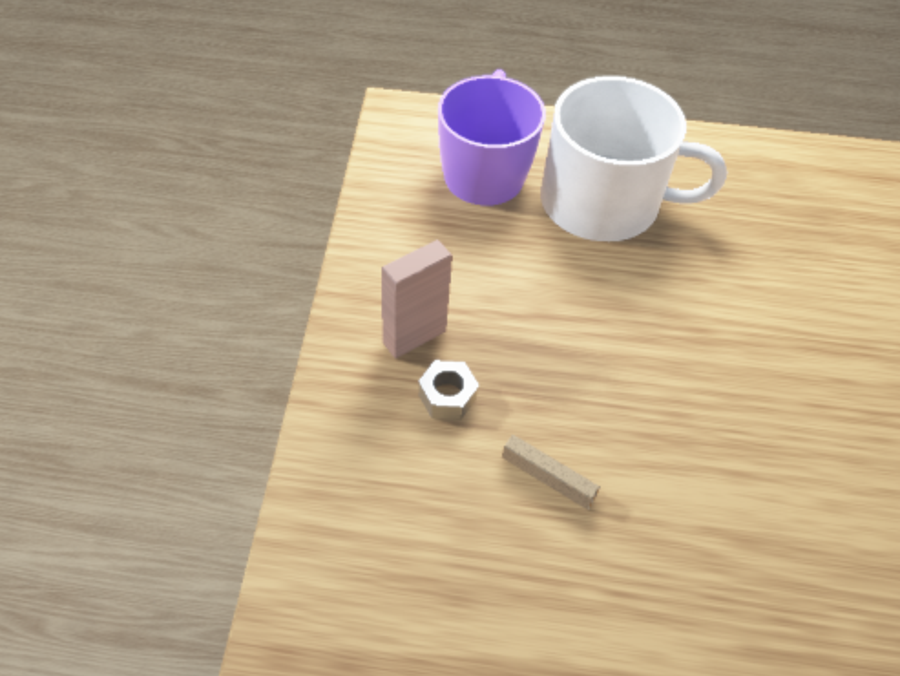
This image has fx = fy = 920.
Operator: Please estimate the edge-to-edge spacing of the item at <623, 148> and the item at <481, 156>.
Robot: 0.6 cm
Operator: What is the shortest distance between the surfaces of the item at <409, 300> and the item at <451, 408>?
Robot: 2.4 cm
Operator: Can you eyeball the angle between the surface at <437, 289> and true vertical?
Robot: 0 degrees
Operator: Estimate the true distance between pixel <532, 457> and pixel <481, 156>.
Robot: 21.8 cm
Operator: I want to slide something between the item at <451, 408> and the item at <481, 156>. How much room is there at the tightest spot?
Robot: 15.0 cm
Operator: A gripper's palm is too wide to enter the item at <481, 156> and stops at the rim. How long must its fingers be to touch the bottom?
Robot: 6.0 cm
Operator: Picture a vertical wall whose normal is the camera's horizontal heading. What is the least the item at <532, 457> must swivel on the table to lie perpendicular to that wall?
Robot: 61 degrees
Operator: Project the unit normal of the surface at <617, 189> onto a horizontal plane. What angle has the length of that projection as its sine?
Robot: 90 degrees
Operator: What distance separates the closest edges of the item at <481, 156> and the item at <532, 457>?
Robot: 19.9 cm
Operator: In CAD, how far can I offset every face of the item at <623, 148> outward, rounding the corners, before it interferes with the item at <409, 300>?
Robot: 12.6 cm
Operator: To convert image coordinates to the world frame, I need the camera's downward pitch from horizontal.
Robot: 54 degrees
